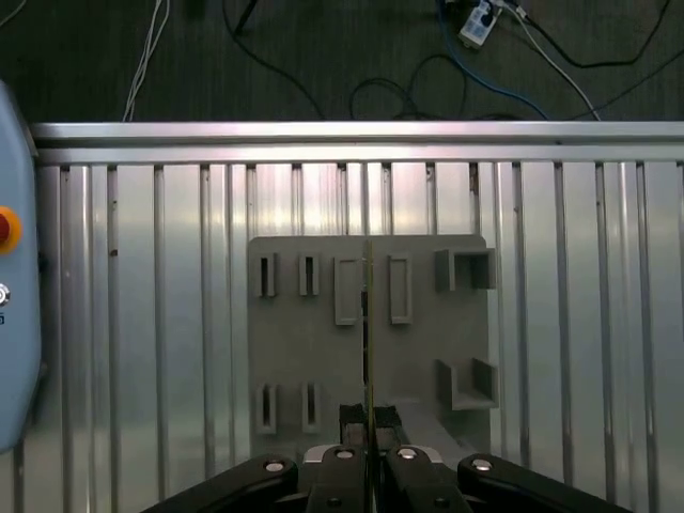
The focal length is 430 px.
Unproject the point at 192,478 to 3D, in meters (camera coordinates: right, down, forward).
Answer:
(-0.125, 0.183, 0.357)

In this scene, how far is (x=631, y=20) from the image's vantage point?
1274mm

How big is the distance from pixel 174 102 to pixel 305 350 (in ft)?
3.51

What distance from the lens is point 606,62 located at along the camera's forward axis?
4.155ft

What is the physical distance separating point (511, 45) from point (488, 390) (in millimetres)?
1242

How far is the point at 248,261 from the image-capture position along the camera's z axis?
0.36m

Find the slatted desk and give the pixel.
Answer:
(160, 320)

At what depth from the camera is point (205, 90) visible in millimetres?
1190

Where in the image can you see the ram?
(368, 320)

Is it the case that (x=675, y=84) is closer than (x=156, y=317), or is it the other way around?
(x=156, y=317)

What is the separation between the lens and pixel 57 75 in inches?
46.40

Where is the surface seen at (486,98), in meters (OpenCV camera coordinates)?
(0.431, -0.482, 1.238)

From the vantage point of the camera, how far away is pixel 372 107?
121.6 cm

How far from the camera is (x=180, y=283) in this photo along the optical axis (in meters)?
0.36

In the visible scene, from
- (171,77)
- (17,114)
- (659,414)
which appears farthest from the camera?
(171,77)

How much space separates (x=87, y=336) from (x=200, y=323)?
9.6 cm

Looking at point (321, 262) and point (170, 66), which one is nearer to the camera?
point (321, 262)

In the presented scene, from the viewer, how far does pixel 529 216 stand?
382 millimetres

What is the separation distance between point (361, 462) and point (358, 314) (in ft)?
0.82
